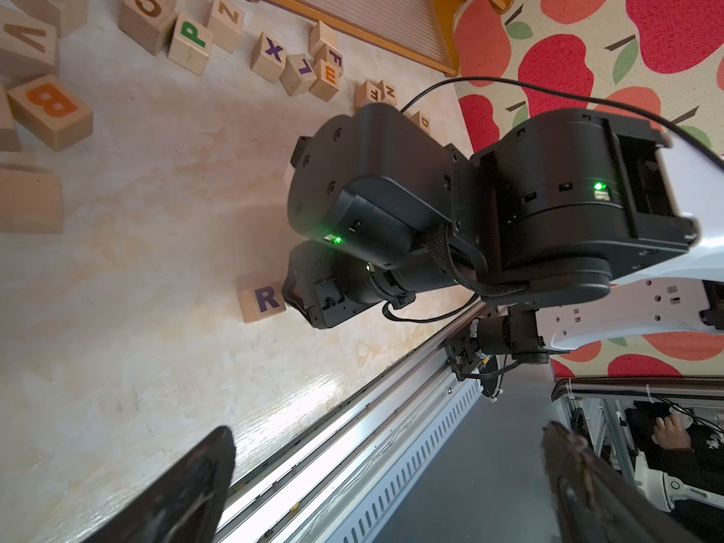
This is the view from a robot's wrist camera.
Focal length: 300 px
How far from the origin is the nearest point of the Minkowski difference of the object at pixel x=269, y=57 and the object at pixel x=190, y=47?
2 inches.

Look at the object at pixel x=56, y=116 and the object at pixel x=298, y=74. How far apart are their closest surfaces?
8 inches.

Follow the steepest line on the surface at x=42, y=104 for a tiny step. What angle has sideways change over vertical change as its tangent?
87 deg.

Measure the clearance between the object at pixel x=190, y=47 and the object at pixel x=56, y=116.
4 inches.

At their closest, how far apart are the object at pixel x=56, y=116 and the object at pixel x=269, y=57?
7 inches.

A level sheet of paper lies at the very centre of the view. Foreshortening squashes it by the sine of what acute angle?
48 deg.

